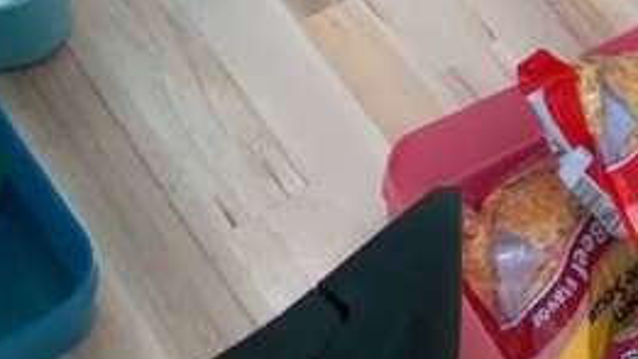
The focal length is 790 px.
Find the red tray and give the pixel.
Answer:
[431, 174]

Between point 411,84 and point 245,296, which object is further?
point 411,84

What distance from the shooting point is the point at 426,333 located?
0.076 meters

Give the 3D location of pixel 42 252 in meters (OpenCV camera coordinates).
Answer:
(-0.109, 0.028, 0.358)

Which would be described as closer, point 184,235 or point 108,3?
point 184,235

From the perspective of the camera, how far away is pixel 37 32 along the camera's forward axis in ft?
1.209

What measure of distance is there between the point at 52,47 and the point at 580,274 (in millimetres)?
256

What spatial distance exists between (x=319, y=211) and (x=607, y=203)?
13.3 cm

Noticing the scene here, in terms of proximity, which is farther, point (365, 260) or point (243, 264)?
point (243, 264)

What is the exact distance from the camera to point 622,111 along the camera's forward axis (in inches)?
11.89

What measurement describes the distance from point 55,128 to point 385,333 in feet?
1.109

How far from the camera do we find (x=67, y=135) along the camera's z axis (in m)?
0.381

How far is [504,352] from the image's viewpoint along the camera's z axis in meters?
0.311

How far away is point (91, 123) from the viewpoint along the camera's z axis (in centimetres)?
38.4

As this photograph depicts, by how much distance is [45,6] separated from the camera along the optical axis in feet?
1.159

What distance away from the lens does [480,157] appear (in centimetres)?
33.6

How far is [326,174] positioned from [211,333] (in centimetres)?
8.5

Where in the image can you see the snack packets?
(617, 245)

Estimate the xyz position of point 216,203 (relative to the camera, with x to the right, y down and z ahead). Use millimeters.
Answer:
(-43, 10, 372)
